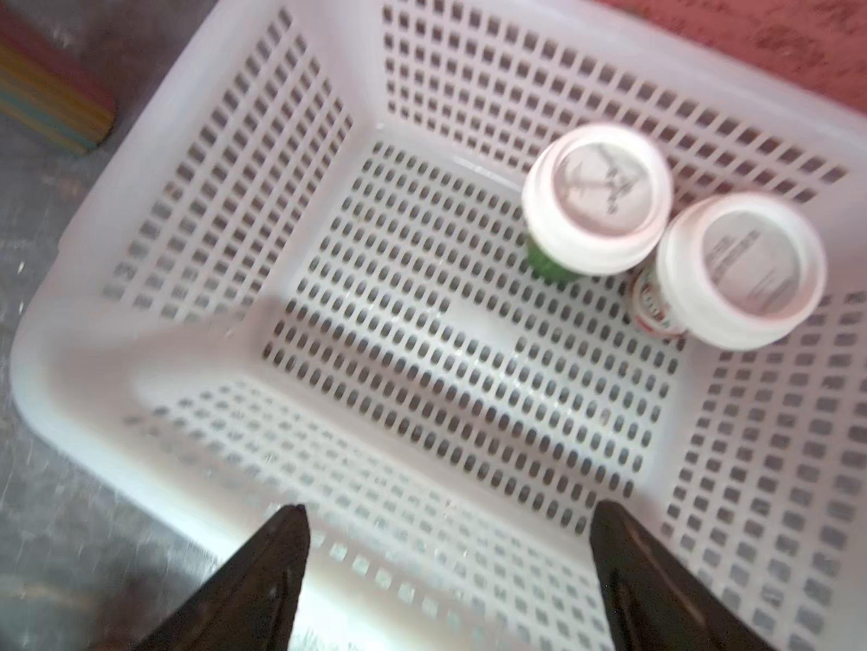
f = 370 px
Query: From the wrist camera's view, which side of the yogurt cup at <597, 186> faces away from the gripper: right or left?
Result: Right
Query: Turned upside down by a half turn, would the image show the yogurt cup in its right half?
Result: No
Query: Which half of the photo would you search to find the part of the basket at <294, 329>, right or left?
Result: Left
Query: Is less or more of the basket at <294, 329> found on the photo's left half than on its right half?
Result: More
